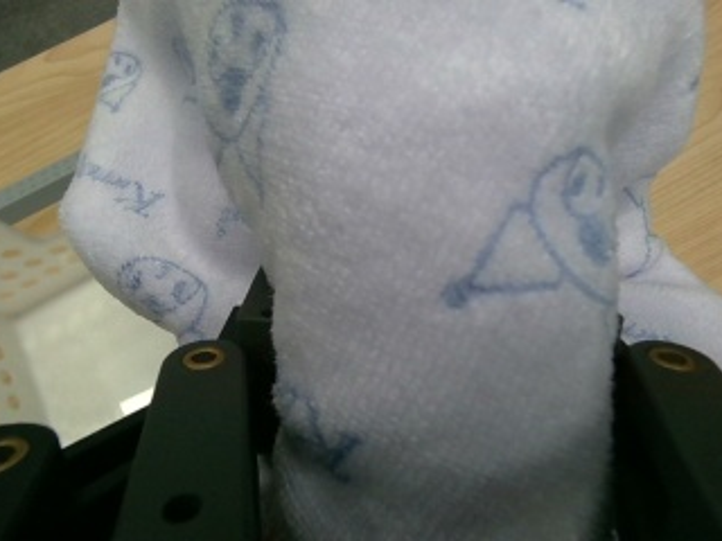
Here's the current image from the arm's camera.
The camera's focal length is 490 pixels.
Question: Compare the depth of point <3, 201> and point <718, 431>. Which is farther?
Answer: Point <3, 201> is more distant.

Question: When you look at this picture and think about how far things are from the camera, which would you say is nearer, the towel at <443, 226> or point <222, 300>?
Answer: The towel at <443, 226>.

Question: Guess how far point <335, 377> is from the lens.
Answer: Roughly 6.7 centimetres from the viewpoint.

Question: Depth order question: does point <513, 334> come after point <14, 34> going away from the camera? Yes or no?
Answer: no

